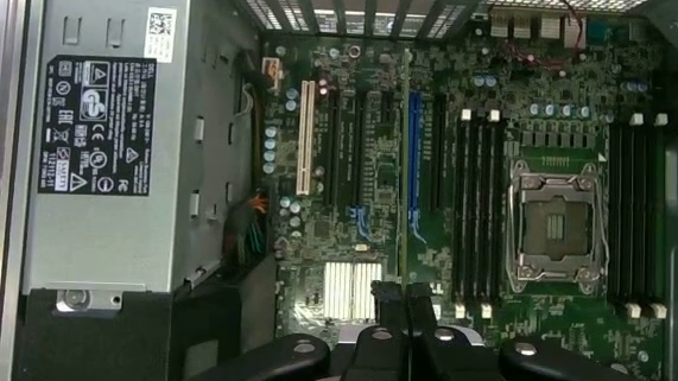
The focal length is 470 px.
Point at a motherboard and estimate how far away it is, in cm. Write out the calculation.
Pixel: (466, 166)
Edges: (268, 196), (661, 196)
Size in the image = 661 - 268 = 393 px
Real size ~ 31.0 cm
Depth = focal length * real size / size in the image = 470 * 31.0 / 393 = 37.1 cm
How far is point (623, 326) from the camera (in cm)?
36.6
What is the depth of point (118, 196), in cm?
21.3
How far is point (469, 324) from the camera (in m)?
0.358
